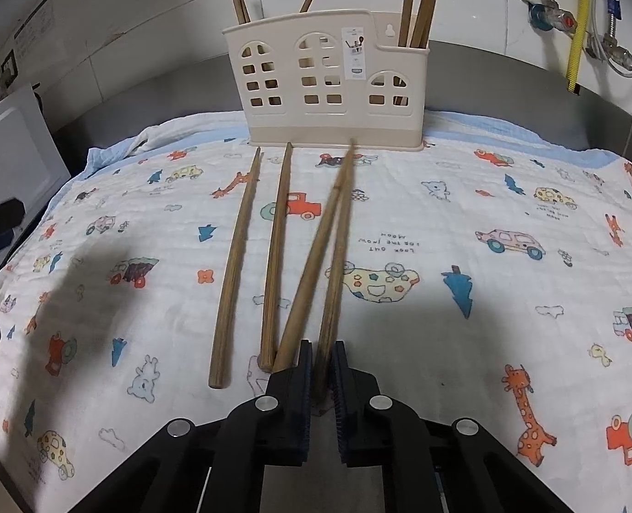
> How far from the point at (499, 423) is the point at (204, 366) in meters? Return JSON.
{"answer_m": 0.145}
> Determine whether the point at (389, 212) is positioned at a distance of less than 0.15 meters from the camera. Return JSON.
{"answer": false}
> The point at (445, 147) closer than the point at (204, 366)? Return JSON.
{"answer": false}
